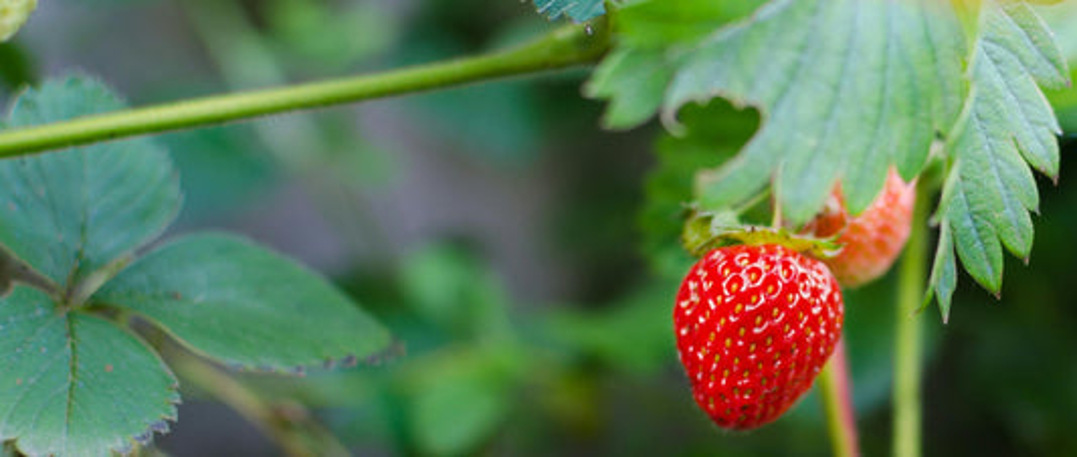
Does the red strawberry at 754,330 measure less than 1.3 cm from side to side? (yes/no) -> no
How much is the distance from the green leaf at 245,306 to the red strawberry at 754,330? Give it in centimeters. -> The distance is about 8.6 cm.
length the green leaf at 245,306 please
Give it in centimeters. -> It's 4.7 cm long.
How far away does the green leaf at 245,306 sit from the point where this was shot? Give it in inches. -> I'd say 12.8 in.
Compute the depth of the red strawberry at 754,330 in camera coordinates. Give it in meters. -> Looks like 0.301 m.
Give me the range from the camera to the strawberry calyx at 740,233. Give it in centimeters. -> That's 30.6 cm.
